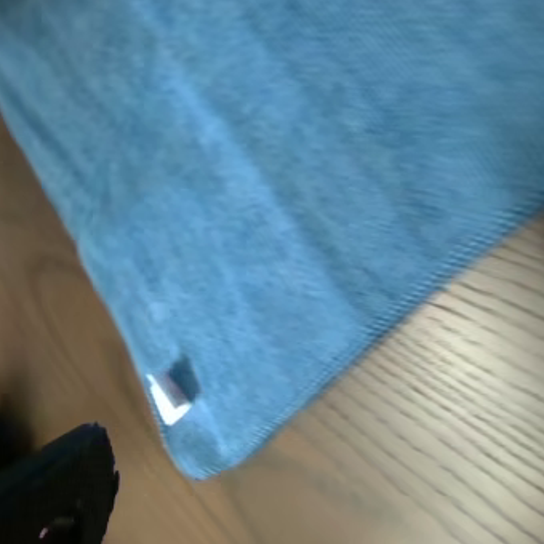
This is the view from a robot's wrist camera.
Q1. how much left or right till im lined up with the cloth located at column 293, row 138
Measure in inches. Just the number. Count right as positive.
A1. -0.7

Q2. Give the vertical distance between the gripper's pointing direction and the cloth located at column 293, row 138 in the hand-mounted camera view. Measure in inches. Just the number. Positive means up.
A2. 1.5

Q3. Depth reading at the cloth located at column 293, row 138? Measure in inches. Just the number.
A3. 6.8

